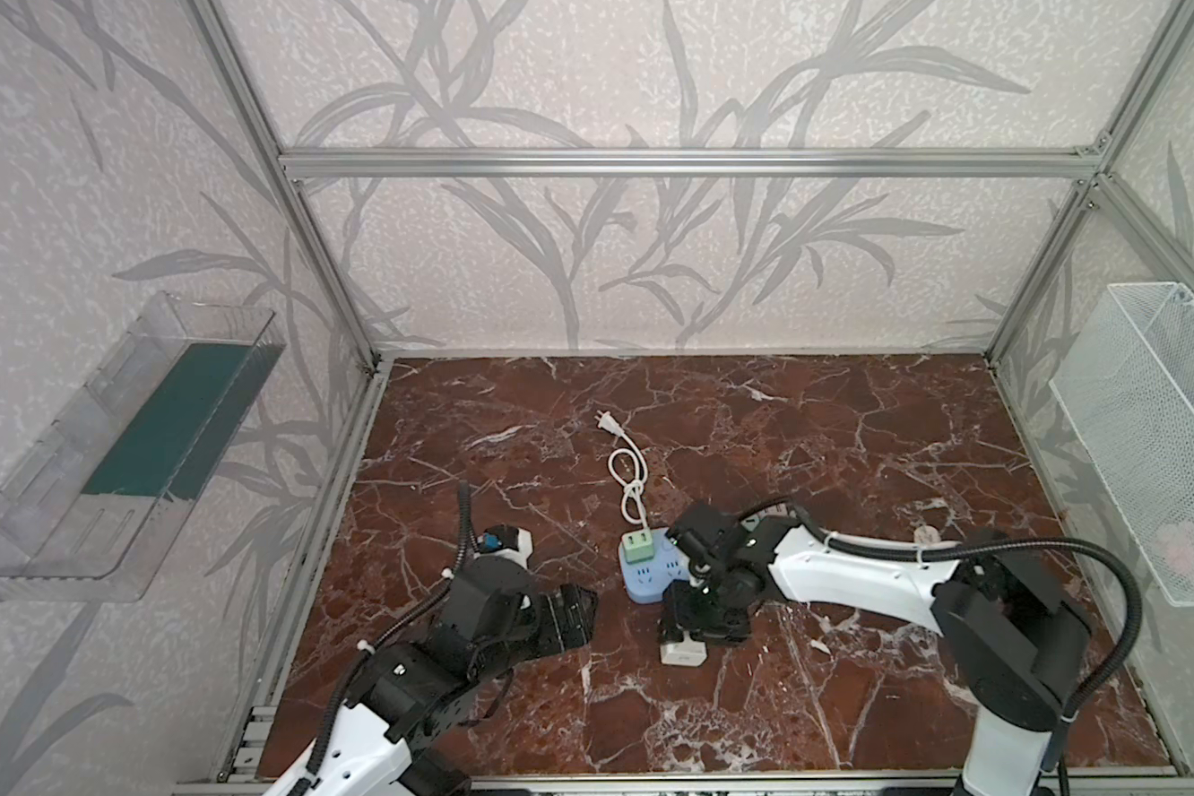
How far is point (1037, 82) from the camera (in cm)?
90.9
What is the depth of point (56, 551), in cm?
62.0
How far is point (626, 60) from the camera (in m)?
0.879
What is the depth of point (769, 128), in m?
0.956
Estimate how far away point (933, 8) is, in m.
0.838
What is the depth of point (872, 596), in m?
0.565
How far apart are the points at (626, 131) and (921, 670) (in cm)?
85.0
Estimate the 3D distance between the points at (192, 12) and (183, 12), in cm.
1.1
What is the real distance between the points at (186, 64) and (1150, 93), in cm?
123.5
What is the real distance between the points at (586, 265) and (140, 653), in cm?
80.2
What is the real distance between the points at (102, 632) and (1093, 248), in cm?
138.8
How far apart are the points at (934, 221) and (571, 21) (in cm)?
63.7
